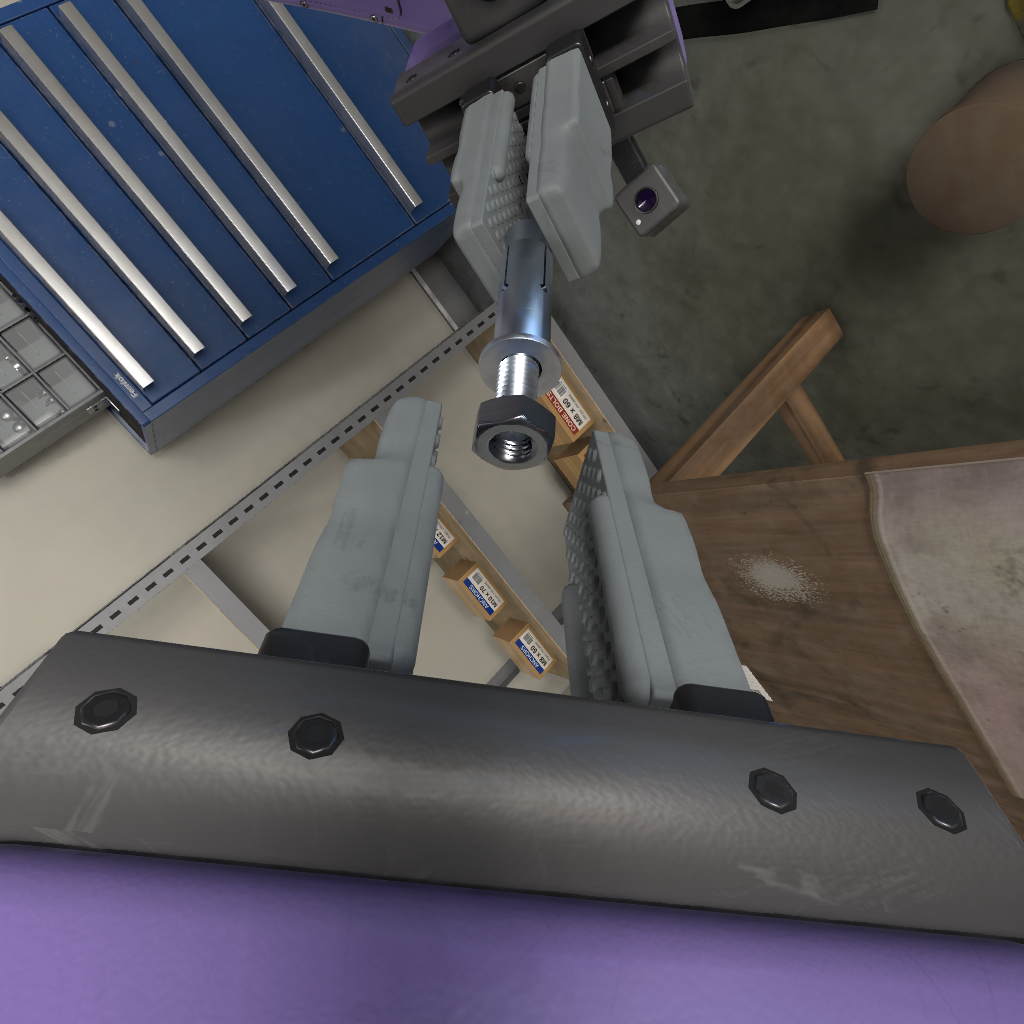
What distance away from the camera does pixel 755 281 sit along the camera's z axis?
1279 mm

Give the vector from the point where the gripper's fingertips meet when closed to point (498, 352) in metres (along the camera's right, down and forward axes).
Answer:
(-0.002, -0.027, 0.001)

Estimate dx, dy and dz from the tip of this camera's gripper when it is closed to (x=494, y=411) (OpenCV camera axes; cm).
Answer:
(-0.3, -1.2, -1.1)

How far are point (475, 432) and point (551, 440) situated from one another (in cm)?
1.7

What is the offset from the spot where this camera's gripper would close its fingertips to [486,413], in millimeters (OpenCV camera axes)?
(-4, -11, -11)

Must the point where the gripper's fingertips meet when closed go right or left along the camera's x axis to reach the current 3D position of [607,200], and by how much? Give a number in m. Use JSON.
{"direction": "right", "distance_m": 0.030}

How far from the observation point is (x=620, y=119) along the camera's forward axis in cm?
23.3

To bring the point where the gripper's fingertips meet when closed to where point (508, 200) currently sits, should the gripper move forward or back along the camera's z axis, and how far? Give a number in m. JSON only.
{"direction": "forward", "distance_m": 0.044}

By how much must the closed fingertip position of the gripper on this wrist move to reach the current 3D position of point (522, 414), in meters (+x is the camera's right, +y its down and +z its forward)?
(0.003, -0.011, -0.014)

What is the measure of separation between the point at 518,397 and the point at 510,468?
0.018m

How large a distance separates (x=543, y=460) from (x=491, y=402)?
1.8 centimetres

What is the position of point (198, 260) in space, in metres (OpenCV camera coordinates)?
(-0.581, -0.466, 1.235)

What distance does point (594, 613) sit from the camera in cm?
11.9

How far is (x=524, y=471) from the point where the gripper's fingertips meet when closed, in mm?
1943

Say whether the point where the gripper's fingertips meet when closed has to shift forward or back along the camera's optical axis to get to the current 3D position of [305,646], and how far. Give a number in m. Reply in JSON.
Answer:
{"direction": "back", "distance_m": 0.075}

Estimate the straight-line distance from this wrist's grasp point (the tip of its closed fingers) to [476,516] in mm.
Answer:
1861

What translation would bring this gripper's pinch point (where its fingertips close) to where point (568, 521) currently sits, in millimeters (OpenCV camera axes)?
(14, 12, 1)

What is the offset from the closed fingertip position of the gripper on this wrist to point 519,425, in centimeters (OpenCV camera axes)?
(0.3, -0.8, -1.3)

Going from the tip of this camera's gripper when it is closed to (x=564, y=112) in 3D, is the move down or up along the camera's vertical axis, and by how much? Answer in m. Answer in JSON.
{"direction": "up", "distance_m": 0.101}

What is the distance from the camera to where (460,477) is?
1.993 metres
